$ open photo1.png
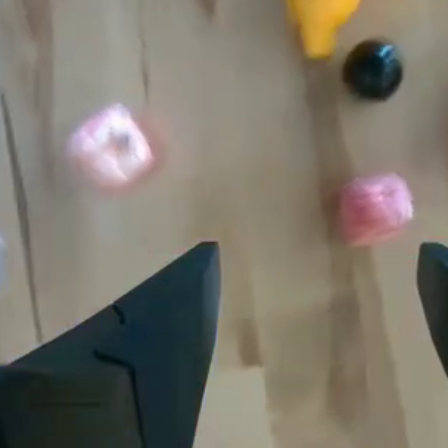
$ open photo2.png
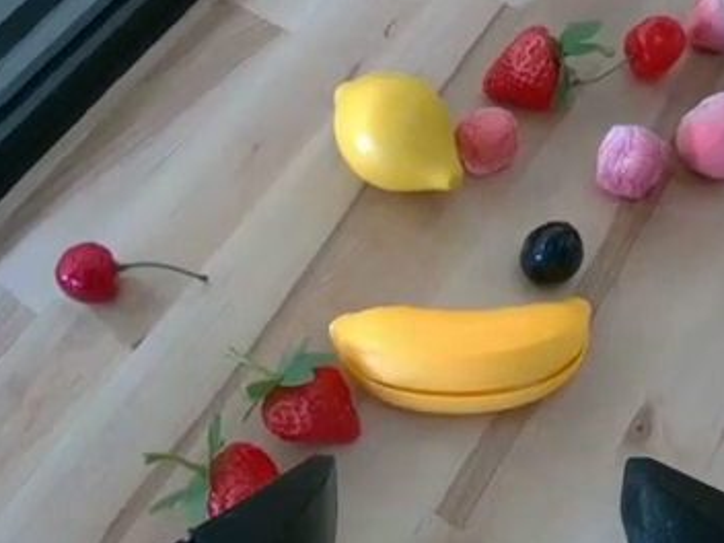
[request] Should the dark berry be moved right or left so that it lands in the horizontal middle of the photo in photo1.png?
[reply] left
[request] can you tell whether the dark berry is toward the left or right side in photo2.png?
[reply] right
